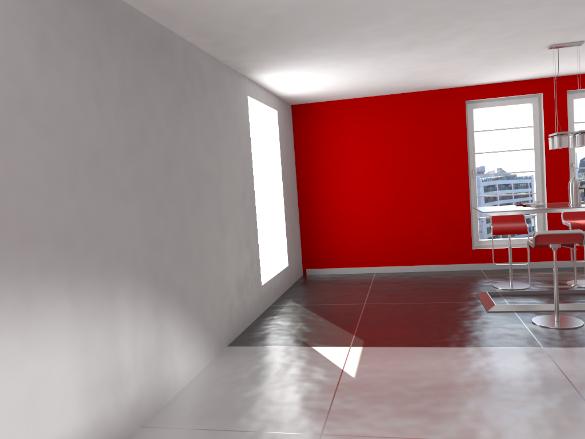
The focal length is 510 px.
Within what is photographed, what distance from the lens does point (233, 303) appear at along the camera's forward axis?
4759 millimetres

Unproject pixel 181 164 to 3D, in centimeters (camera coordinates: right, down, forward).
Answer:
(-84, -41, 381)

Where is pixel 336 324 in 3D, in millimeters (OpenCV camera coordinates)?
(429, 1034, 4970)

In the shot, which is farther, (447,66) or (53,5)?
(447,66)

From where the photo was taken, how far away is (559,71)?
6.45 metres

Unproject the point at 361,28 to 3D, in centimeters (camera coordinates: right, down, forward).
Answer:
(55, -152, 405)

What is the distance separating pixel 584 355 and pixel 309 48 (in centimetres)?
331

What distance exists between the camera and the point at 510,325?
15.0ft

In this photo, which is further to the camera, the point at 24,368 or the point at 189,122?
the point at 189,122

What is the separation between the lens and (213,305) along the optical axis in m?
4.28

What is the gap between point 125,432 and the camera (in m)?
2.91

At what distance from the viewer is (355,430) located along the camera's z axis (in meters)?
2.85

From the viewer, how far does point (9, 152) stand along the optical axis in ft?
7.11

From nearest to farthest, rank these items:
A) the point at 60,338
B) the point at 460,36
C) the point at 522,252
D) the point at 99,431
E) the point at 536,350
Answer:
the point at 60,338 → the point at 99,431 → the point at 536,350 → the point at 460,36 → the point at 522,252

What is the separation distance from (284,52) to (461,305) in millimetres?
3157

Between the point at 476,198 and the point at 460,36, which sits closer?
the point at 460,36

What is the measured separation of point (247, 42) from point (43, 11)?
203cm

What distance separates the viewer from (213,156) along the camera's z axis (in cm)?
446

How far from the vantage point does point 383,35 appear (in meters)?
4.27

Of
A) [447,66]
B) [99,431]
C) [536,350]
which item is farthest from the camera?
[447,66]

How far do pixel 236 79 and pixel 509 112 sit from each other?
13.5ft

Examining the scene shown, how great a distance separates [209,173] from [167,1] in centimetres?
152

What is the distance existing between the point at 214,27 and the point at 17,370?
2.68 metres
